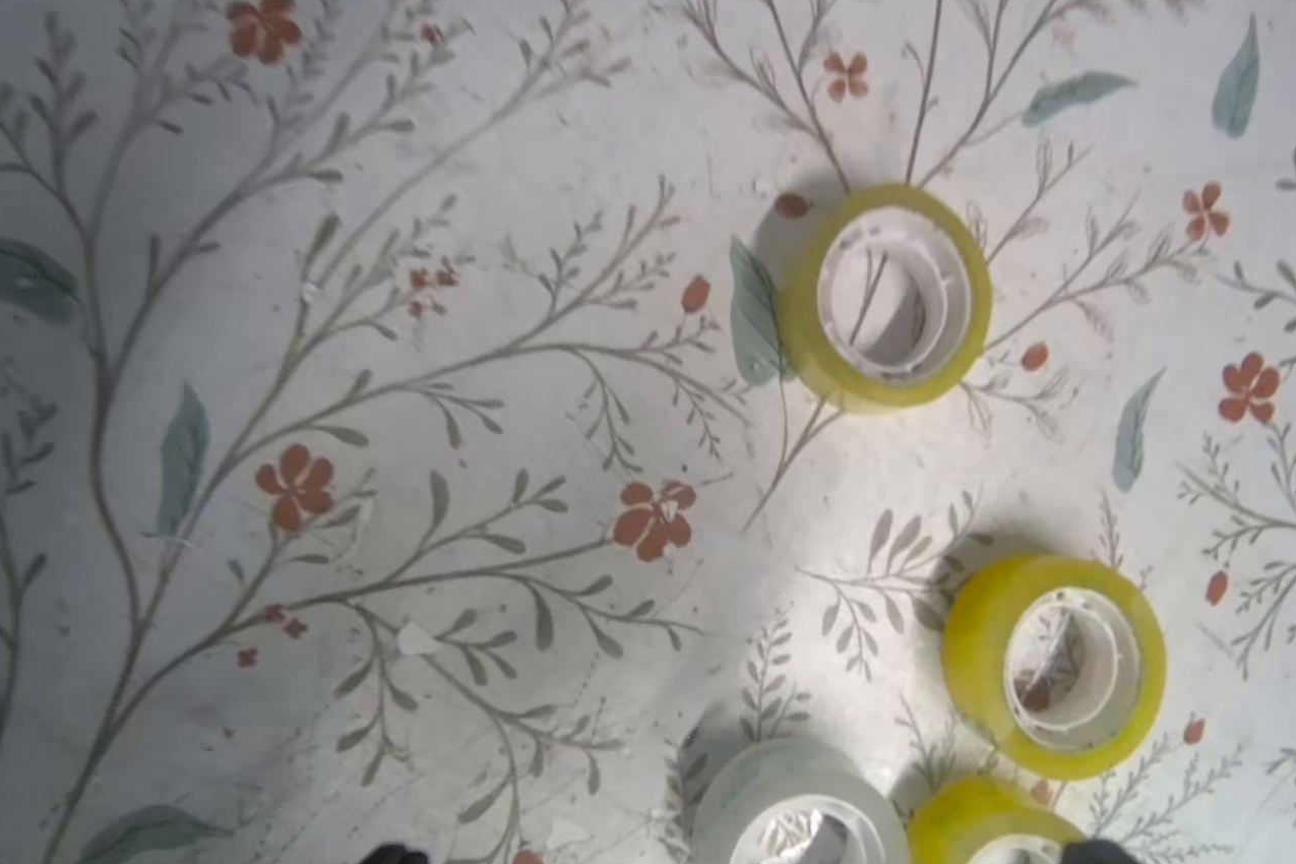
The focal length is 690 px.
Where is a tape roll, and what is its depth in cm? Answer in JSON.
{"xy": [896, 234], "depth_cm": 15.6}
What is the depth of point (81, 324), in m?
0.137
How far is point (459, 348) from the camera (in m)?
0.150
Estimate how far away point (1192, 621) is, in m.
0.184
